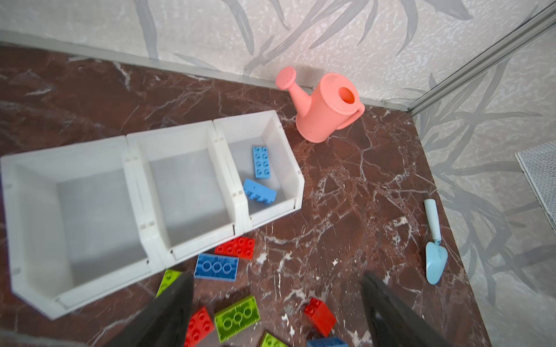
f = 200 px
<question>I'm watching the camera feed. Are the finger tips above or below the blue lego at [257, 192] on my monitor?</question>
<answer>The finger tips appear below the blue lego at [257, 192] in the photo.</answer>
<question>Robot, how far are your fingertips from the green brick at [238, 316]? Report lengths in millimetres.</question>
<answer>The separation between the fingertips and the green brick at [238, 316] measures 270mm.</answer>
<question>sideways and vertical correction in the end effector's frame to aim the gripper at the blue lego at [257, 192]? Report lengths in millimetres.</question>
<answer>To center the blue lego at [257, 192] on the tool axis, the gripper moves 31mm left and 102mm down.</answer>
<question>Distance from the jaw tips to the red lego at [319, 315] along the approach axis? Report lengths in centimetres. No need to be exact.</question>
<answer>The approach-axis offset between the TCP and the red lego at [319, 315] is 13cm.</answer>
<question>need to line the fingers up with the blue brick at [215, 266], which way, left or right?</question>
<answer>With respect to the fingers, the blue brick at [215, 266] is located on the left.</answer>
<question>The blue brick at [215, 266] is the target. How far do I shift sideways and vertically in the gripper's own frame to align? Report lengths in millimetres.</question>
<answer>The sideways and vertical offset from the gripper's axis to the blue brick at [215, 266] is 96mm left and 179mm down.</answer>
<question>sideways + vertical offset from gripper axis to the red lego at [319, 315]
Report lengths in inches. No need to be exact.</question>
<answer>Aligning the claw with the red lego at [319, 315] in the gripper's frame takes 3in right and 10in down.</answer>
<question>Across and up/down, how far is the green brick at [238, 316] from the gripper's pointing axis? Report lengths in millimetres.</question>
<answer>The alignment correction needed for the green brick at [238, 316] in the end effector's frame is 58mm left and 236mm down.</answer>
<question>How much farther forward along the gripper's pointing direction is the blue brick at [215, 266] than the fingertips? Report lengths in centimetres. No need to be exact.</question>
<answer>The axial distance from the jaws to the blue brick at [215, 266] is 16cm.</answer>
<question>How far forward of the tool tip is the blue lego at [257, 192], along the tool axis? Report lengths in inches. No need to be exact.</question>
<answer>Only counting the approach direction, the blue lego at [257, 192] is forward of the fingertip plane by 10in.</answer>
